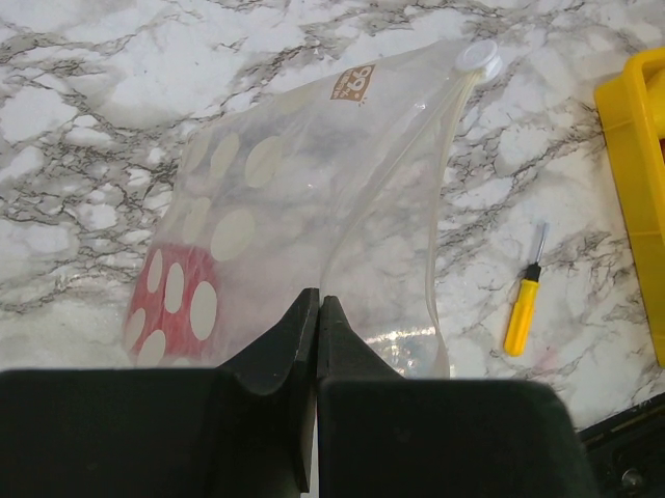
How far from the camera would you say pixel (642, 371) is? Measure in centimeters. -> The depth is 48.3 cm.
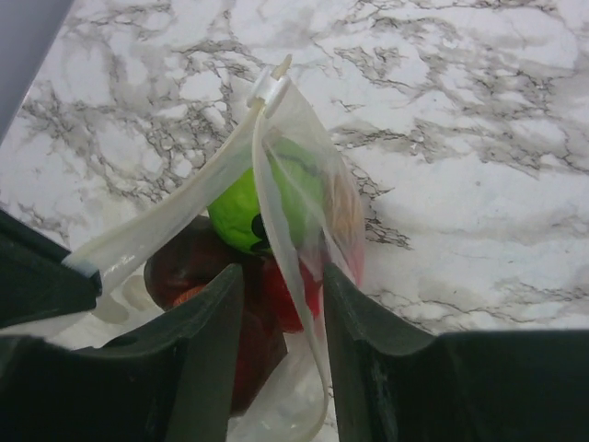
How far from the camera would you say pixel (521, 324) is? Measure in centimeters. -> The depth is 28.8 cm.
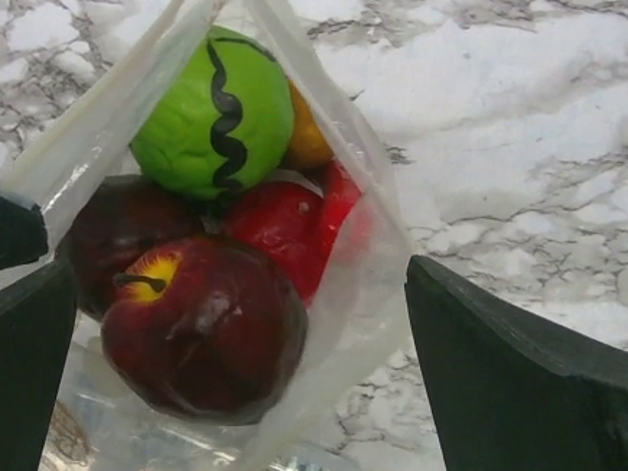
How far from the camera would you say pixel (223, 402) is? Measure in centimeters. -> The depth is 20.4 cm.
